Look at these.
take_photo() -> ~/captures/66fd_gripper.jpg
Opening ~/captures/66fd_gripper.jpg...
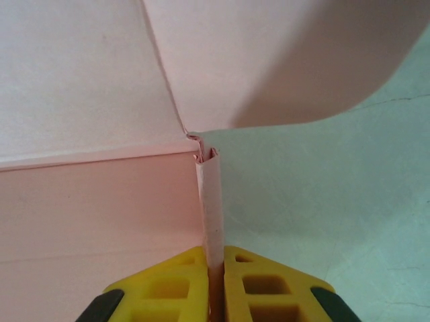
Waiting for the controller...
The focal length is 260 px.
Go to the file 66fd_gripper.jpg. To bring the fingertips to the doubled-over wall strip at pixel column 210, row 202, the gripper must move 0cm left, 3cm up and 0cm back.
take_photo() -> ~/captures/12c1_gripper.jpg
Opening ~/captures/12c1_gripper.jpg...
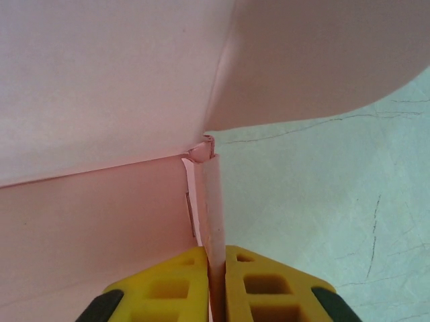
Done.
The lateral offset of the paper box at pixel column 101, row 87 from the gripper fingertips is 4cm left.
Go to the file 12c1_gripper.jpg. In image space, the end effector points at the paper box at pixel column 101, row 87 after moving up.
